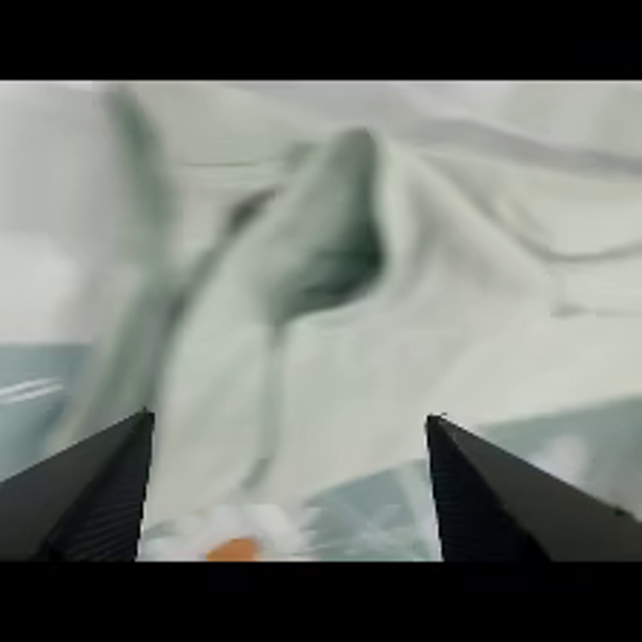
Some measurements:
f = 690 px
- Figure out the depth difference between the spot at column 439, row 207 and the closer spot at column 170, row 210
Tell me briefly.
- 8.1 cm farther.
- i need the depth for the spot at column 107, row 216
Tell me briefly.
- It's 22.6 cm away.
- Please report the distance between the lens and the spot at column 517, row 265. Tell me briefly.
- About 38.2 cm from the camera.
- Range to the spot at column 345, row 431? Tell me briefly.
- The depth is 36.5 cm.
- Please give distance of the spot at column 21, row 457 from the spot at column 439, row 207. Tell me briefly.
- approx 20.9 cm
